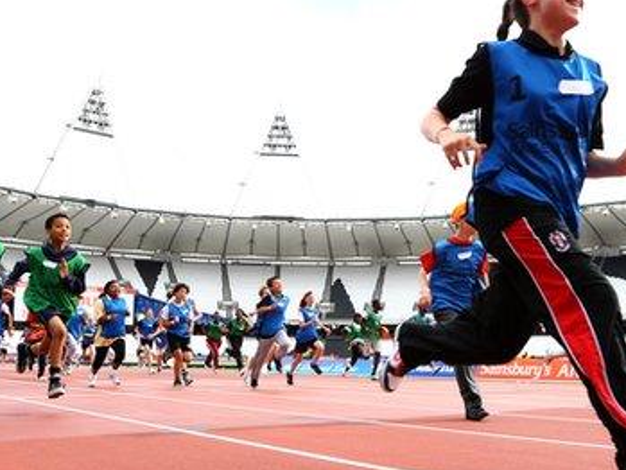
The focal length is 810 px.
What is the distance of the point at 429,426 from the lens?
682cm

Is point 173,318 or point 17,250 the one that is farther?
point 17,250

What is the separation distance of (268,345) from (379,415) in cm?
646

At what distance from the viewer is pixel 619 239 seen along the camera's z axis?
48531 mm

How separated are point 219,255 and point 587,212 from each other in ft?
87.0

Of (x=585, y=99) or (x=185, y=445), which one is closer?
(x=585, y=99)

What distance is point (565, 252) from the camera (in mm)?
2845

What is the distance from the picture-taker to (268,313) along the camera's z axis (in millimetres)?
14739

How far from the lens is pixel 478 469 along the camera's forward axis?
4091 millimetres

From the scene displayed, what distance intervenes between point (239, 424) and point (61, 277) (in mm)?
2880

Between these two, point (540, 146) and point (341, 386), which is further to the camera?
point (341, 386)

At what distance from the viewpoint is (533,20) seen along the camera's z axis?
3.20 meters

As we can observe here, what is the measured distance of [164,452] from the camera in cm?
489

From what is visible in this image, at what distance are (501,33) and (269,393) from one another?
1013cm

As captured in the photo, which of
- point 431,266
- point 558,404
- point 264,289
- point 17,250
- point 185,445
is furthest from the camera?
point 17,250

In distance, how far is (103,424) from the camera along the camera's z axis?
686cm

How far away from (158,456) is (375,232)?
168 ft

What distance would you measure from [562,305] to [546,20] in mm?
1150

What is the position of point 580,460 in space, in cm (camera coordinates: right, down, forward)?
(150, 126, 441)

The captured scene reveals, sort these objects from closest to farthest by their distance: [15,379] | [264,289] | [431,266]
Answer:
[431,266], [264,289], [15,379]

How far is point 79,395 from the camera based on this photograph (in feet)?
38.0

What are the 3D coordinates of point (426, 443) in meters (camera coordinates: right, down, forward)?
(0.76, 1.40, 5.34)

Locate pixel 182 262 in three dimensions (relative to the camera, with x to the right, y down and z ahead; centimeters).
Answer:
(-934, 201, 5872)
